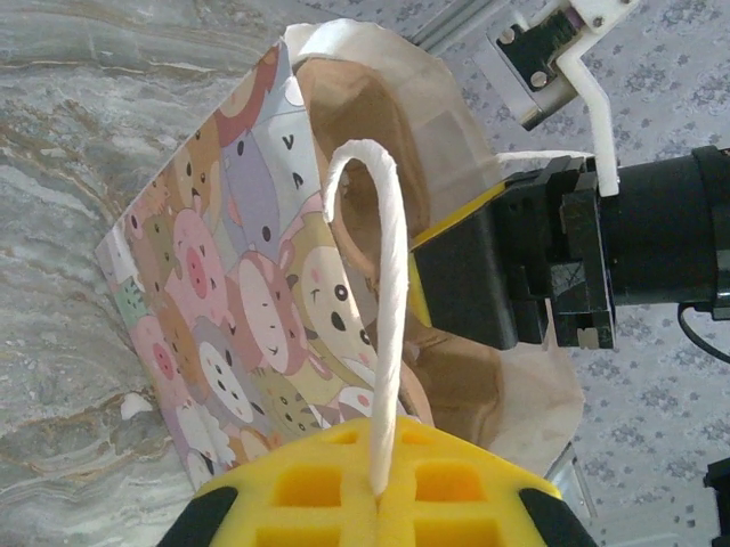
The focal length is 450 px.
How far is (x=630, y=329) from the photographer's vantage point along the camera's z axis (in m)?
0.703

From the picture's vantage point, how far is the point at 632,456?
733 mm

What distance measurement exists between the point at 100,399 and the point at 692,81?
774 mm

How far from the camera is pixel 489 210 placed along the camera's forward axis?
0.169 metres

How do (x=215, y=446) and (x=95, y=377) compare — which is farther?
(x=95, y=377)

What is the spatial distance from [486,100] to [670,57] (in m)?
0.276

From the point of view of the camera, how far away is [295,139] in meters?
0.142

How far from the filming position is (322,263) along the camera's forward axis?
5.84 inches

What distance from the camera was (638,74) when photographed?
2.089 ft

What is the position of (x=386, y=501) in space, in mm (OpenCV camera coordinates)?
(2, 31, 60)

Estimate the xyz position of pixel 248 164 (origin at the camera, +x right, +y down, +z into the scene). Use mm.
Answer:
(-45, -40, 164)

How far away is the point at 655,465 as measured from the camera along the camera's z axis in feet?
2.335

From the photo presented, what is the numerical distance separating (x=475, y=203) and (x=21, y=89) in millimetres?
357

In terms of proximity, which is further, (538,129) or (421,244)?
(538,129)

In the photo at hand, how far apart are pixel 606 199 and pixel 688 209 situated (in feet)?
0.085

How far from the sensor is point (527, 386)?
0.237 meters

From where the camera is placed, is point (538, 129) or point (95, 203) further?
point (538, 129)

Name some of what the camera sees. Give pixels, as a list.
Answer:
- bag handle (386,284)
